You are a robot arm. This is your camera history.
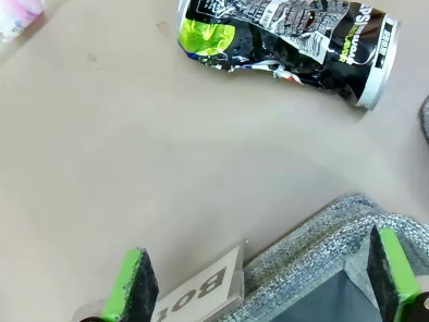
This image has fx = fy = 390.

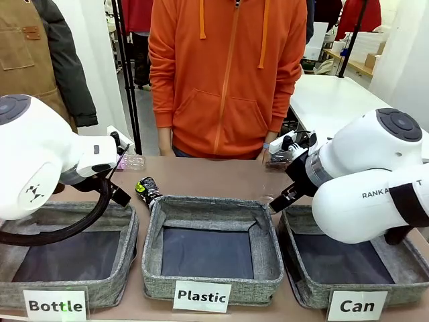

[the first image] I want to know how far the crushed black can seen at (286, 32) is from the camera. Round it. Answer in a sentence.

The estimated depth of the crushed black can seen at (286, 32) from the camera is 0.20 m.

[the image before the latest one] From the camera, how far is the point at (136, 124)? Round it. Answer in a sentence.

From where the picture was taken, the point at (136, 124) is about 0.26 m away.

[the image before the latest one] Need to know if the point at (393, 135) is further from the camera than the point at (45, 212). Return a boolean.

false

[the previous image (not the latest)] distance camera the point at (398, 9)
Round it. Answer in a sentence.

The distance from the camera to the point at (398, 9) is 0.23 m.

